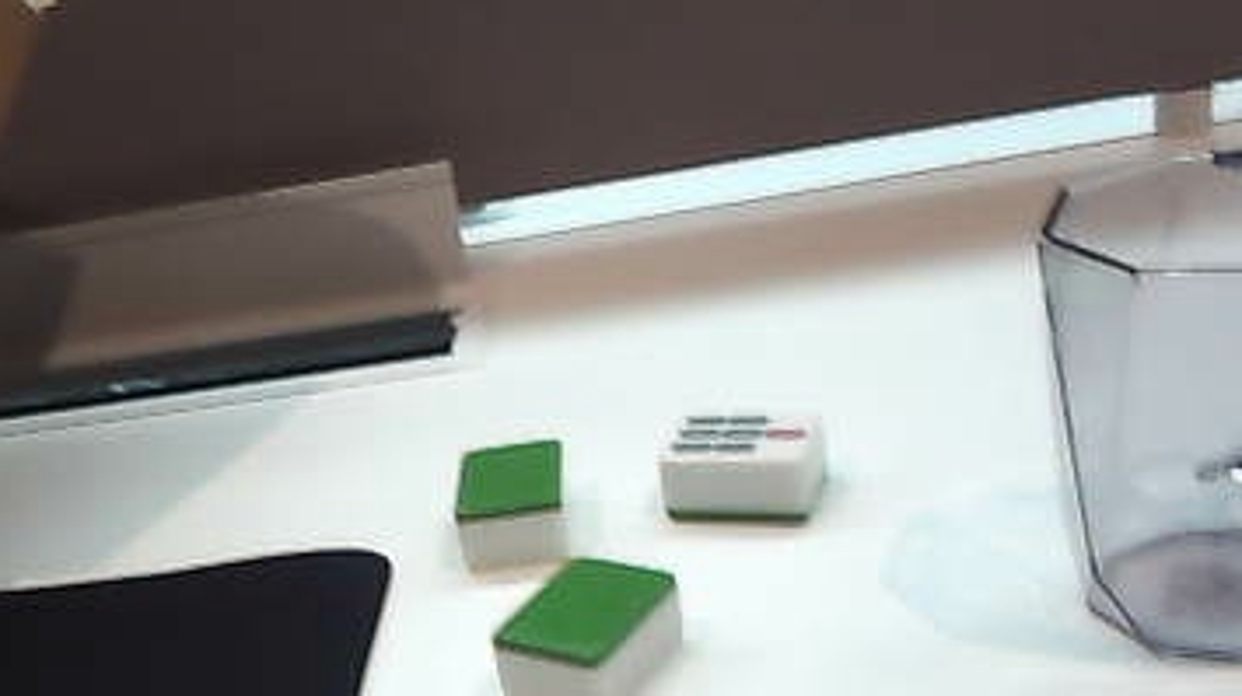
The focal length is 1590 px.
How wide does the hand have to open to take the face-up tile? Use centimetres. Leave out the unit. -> 3.3
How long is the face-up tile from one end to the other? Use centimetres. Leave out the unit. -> 4.8
